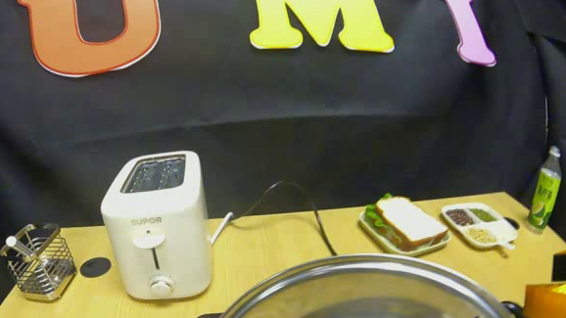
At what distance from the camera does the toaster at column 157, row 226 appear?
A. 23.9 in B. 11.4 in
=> B
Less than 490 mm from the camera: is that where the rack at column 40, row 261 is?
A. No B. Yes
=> B
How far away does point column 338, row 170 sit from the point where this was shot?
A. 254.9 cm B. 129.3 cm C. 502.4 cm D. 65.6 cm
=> D
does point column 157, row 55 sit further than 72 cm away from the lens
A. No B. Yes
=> A
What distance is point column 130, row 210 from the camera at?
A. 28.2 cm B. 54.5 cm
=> A
